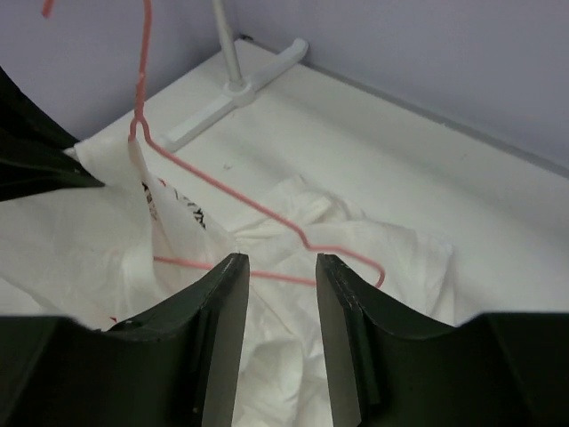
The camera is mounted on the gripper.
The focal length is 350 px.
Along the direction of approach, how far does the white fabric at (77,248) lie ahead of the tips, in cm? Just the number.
7.9
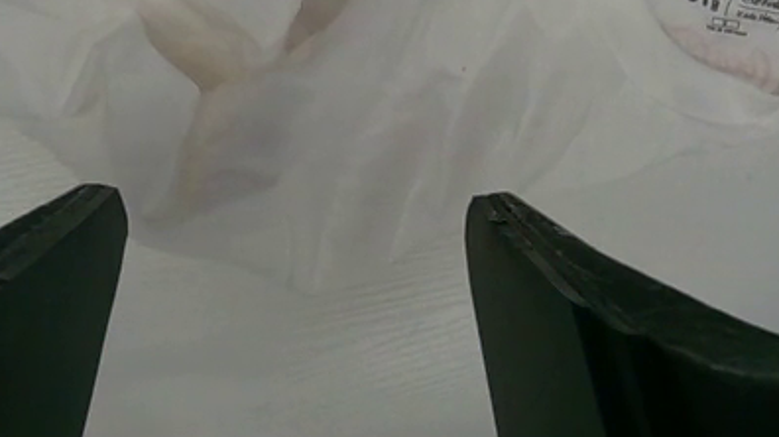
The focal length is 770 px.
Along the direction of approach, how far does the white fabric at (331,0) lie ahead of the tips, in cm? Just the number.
10.6
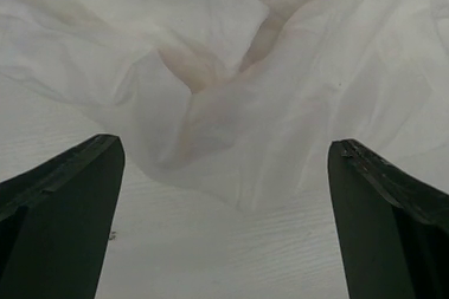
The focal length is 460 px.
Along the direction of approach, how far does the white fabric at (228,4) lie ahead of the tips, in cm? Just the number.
9.6
